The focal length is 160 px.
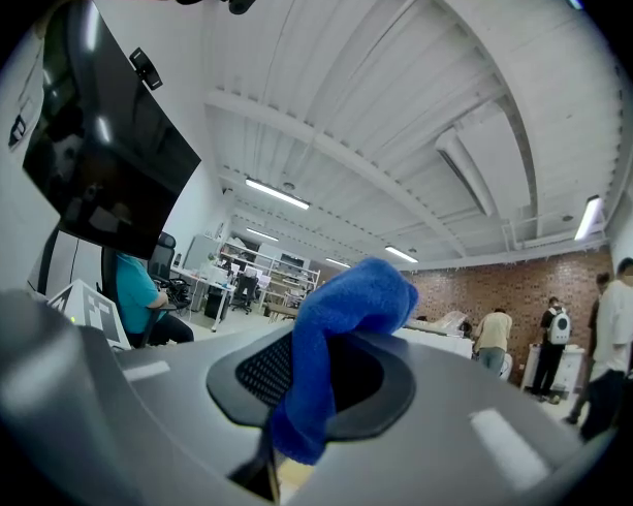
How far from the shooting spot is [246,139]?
1.958 m

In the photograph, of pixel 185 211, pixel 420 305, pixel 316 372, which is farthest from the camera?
pixel 420 305

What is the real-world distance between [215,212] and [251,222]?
3.506ft

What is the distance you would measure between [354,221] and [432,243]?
203.2 cm

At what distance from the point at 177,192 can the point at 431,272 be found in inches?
205.21

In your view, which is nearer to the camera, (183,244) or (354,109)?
(354,109)

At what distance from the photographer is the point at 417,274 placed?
421.1 centimetres

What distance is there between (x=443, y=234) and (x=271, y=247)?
13.793 ft

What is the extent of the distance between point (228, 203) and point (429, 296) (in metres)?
5.820

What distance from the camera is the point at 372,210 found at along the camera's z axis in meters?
2.930

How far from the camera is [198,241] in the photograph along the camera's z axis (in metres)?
2.685

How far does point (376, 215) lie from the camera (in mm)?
3049

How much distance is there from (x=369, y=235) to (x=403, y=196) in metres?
1.929

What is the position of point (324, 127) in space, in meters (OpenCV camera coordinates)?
(0.104, -1.501, 1.552)

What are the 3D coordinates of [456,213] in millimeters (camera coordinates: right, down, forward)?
(2460, -672, 2138)

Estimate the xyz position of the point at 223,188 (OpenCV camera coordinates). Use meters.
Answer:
(-2.433, -1.677, 3.523)

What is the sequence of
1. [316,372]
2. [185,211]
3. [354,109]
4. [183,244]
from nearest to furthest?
[316,372] < [354,109] < [185,211] < [183,244]

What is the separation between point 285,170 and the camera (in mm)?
2516

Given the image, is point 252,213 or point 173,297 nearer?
point 173,297

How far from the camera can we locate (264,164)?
245.8 centimetres

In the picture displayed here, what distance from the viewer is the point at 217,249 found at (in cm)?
281.5

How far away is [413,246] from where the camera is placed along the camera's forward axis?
3.795 m

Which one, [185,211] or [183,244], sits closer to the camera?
[185,211]
